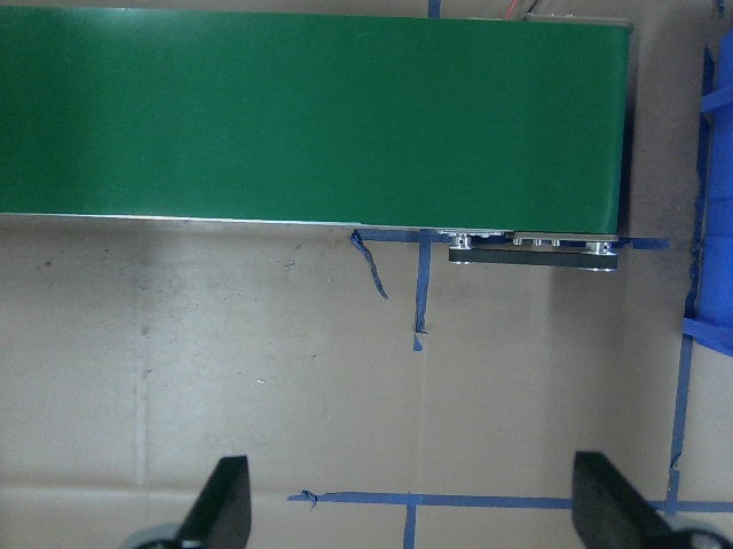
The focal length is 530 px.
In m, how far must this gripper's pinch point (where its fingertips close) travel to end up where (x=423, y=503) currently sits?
0.36

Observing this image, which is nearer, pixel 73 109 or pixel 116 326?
pixel 73 109

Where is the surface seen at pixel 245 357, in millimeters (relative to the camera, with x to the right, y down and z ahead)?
(-110, 74, 474)

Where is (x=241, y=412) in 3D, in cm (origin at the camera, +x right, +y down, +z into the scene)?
(-11.5, 12.4, 47.9)

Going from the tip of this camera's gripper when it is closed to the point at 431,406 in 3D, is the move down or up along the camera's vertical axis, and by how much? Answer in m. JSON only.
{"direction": "down", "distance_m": 0.061}

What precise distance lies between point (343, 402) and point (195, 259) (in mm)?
182

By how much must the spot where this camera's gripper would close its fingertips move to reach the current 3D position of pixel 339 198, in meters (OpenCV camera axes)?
(-0.033, -0.114, 0.232)

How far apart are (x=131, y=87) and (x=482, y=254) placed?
28.9 cm

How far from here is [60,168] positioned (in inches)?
15.31

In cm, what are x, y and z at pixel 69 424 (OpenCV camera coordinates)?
(-27.0, 13.6, 47.9)

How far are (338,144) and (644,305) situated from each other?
303mm

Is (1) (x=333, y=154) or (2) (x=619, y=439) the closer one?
(1) (x=333, y=154)

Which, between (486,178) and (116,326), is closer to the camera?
(486,178)

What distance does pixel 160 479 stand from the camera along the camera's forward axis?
48.4cm

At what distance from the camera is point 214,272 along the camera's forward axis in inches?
18.39

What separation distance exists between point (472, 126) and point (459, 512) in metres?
0.34

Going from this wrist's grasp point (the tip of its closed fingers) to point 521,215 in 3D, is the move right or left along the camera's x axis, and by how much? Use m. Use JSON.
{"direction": "right", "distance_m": 0.101}

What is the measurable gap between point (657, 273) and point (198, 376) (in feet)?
1.36

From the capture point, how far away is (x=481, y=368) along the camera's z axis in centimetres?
47.5

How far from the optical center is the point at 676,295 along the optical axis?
469mm

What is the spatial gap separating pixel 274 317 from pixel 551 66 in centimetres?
29.9

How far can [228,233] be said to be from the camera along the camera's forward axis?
1.522ft

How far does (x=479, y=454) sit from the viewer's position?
1.582 feet

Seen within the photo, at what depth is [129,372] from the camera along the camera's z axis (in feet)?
1.56

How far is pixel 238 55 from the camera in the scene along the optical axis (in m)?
0.38
